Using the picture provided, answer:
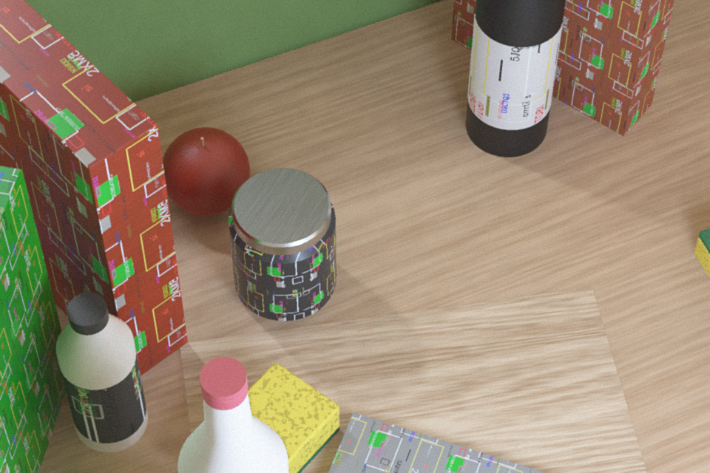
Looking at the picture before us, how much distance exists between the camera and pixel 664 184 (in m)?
1.59

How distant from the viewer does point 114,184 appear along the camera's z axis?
49.52 inches

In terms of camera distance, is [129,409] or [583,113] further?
[583,113]

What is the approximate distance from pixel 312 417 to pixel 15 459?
23.4cm

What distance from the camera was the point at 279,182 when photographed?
56.89 inches

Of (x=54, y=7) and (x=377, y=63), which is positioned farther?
(x=377, y=63)

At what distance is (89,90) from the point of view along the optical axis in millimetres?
1266

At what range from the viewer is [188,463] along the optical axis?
46.70 inches

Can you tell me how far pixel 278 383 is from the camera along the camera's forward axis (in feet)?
4.65

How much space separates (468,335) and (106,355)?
32.9 centimetres

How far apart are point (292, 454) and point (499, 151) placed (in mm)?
379

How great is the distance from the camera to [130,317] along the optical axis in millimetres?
1391

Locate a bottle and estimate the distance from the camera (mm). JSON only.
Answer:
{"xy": [101, 375], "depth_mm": 1329}

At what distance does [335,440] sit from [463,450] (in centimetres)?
10.5

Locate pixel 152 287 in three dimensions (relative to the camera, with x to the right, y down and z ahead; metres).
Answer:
(-0.160, 0.041, 1.386)

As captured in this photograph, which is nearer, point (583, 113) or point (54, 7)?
point (54, 7)

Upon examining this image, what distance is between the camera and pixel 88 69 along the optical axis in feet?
4.19

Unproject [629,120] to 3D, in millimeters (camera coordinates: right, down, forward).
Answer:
(253, -106, 1607)
